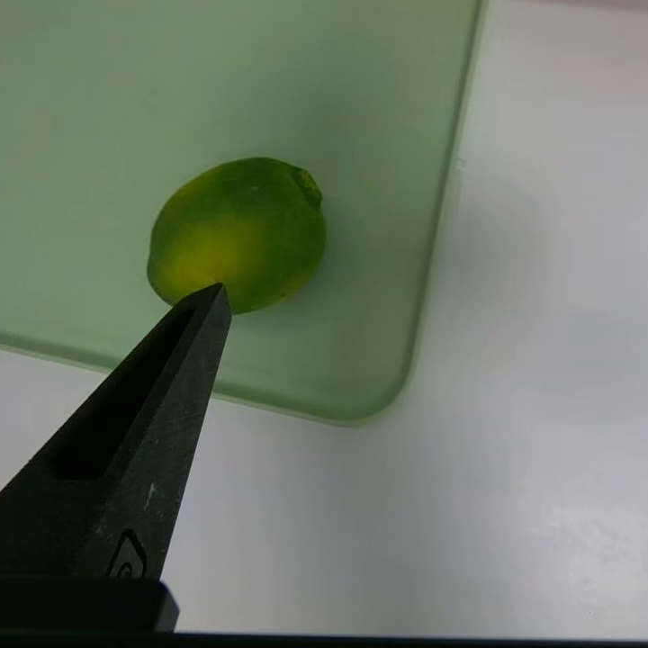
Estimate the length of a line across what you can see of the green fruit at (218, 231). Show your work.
True size ≈ 7.4 cm
Endpoints: (154, 223), (324, 244)
Apparent size = √((324 − 154)² + (244 − 223)²) = 171 px
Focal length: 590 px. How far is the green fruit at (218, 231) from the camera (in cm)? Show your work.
Distance from the camera = focal length × true size / apparent size = 590 × 7.4 / 171 = 25.5 cm
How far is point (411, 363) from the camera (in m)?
0.292
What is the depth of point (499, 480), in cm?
28.6
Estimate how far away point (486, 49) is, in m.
0.295
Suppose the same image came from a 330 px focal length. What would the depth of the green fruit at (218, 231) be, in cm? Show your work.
Distance from the camera = focal length × true size / apparent size = 330 × 7.4 / 171 = 14.3 cm
